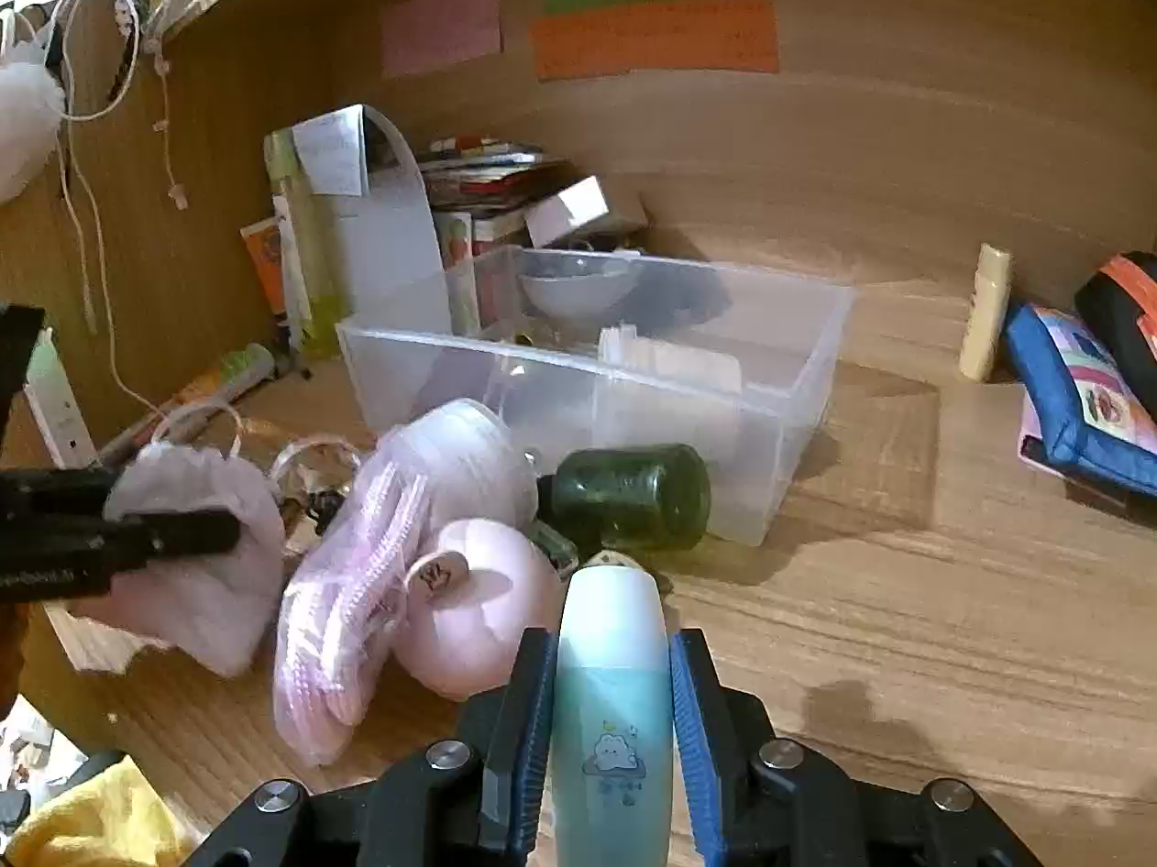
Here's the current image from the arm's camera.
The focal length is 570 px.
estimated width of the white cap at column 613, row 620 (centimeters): 2.2
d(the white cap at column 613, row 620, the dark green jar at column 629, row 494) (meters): 0.095
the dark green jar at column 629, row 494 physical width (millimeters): 40
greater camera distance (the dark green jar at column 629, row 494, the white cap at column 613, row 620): dark green jar
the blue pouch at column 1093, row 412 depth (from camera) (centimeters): 21.0
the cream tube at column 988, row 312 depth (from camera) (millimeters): 311
